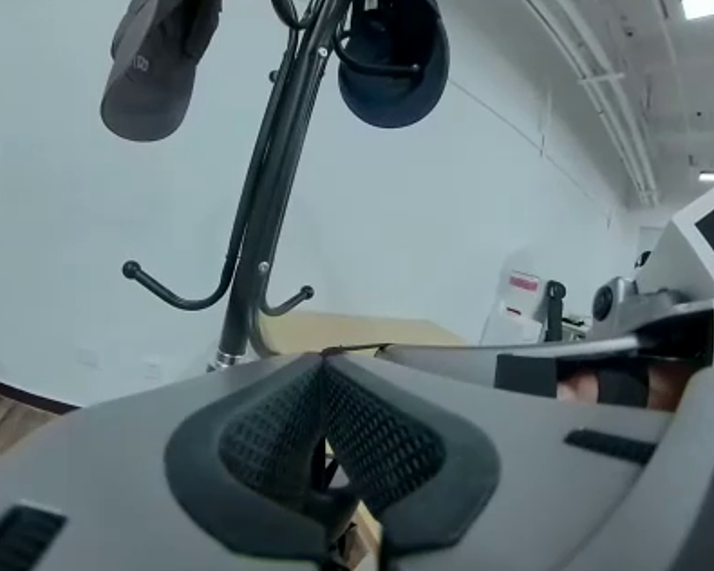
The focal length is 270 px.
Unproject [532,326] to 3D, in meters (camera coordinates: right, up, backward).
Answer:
(1.269, -0.335, -1.901)

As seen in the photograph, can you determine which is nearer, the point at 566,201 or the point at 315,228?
the point at 315,228

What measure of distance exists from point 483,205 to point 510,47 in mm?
1395

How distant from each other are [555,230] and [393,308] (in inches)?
82.35

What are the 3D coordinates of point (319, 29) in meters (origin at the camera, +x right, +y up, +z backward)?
(-0.034, 0.276, -0.215)

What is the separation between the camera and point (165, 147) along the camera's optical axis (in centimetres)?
78.2

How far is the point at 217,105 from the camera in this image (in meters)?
0.82

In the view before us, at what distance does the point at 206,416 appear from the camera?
0.07m

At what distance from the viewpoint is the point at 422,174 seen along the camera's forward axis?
1.42 metres

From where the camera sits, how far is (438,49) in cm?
25.1

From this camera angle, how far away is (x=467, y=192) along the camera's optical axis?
1.65 m

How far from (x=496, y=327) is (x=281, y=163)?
85.23 inches

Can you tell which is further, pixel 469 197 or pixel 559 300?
pixel 559 300

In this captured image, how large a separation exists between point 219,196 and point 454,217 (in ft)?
4.41

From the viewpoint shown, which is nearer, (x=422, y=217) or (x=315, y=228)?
(x=315, y=228)

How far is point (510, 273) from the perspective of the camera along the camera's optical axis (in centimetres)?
198.6

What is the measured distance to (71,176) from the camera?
63.6 centimetres

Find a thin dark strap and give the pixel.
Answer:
(337, 541)
